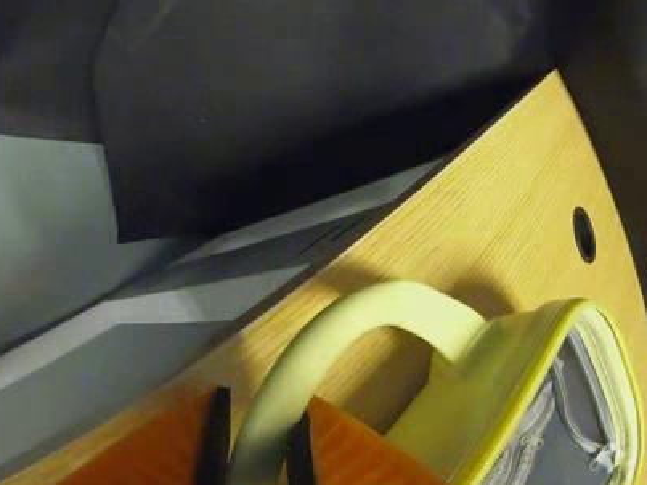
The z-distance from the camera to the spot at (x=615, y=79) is 43 centimeters.
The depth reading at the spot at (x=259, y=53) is 56 centimeters.
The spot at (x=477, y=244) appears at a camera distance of 29 centimeters.
